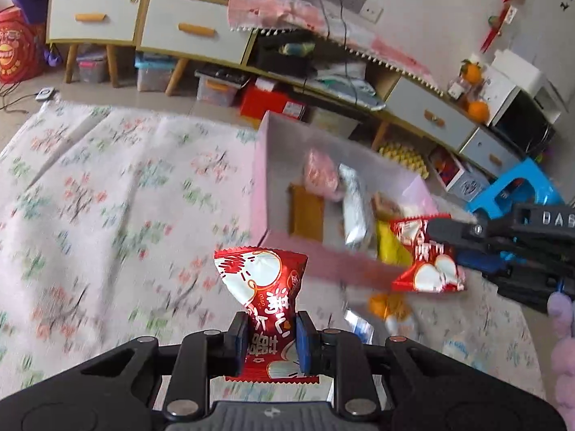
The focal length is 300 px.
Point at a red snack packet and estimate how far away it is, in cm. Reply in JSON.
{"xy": [263, 278], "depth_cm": 12.9}
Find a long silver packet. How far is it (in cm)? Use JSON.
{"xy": [358, 212], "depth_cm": 27.0}
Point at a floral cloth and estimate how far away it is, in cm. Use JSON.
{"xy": [85, 241], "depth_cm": 18.0}
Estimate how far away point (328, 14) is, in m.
0.671
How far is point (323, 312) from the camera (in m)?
0.218
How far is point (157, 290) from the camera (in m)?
0.182
